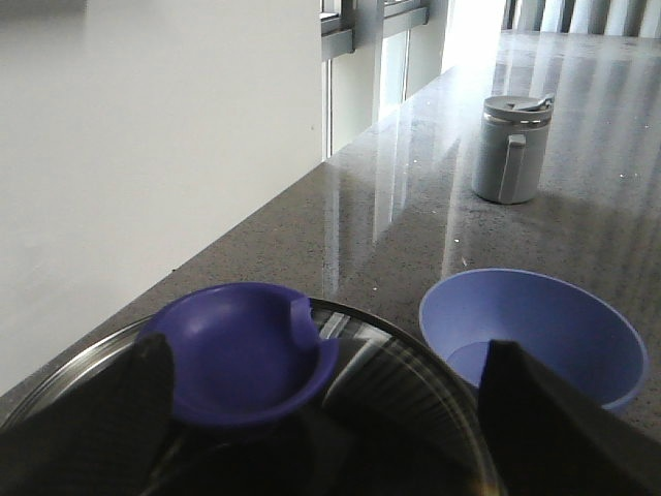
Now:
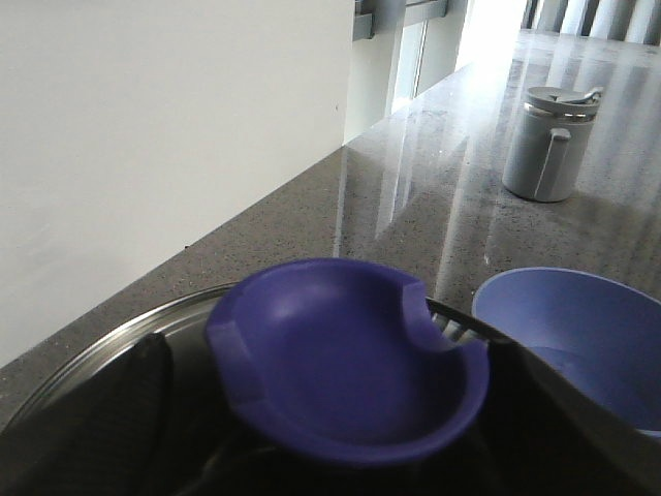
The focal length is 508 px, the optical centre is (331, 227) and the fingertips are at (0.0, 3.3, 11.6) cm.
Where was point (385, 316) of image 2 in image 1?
[276, 325]
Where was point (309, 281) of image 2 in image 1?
[219, 302]
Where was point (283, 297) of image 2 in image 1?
[198, 316]
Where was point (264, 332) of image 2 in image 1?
[182, 344]
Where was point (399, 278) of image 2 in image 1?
[288, 295]
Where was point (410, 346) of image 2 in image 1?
[293, 346]
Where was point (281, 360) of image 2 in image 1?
[189, 364]
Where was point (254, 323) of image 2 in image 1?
[174, 338]
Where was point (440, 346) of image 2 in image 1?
[312, 344]
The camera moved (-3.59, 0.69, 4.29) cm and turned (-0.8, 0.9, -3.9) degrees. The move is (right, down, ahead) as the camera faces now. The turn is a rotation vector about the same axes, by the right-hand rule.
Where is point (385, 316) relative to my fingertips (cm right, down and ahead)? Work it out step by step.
Match in image 1: (276, 325)
Lens distortion: small
Corrected for the turn = (276, 325) rotated by (0.8, -0.9, 3.9) degrees = (262, 314)
Disparity in x = 262 - 385 = -123 px
Pixels from centre = 262 - 331 = -69 px
Depth = (focal length × move right - pixels from centre × move ahead) / disparity = (508 × (-3.59) - (-69) × 4.29) / (-123) = (-1823.72 - (-296.01)) / (-123) = -1527.71 / (-123) = 12.4 cm
Right of the camera = (x - centre x) × depth / focal length = (385 - 331) × 12.4 / 508 = 1.3 cm
Down from the camera = (y - centre y) × depth / focal length = (316 - 227) × 12.4 / 508 = 2.2 cm
Offset = (right, down, depth) - fingertips = (1.3, 2.2, 12.4) - (0.0, 3.3, 11.6) = (1.3, -1.1, 0.8) cm
Between the fingers? maybe
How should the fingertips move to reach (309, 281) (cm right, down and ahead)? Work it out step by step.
Match in image 1: (219, 302)
Lens distortion: small
Corrected for the turn = (219, 302) rotated by (0.8, -0.9, 3.9) degrees = (206, 287)
Disparity in x = 206 - 309 = -103 px
Pixels from centre = 206 - 331 = -125 px
Depth = (focal length × move right - pixels from centre × move ahead) / disparity = (508 × (-3.59) - (-125) × 4.29) / (-103) = (-1823.72 - (-536.25)) / (-103) = -1287.47 / (-103) = 12.5 cm
Right of the camera = (x - centre x) × depth / focal length = (309 - 331) × 12.5 / 508 = -0.5 cm
Down from the camera = (y - centre y) × depth / focal length = (281 - 227) × 12.5 / 508 = 1.3 cm
Offset = (right, down, depth) - fingertips = (-0.5, 1.3, 12.5) - (0.0, 3.3, 11.6) = (-0.5, -2.0, 0.9) cm
Between the fingers? maybe
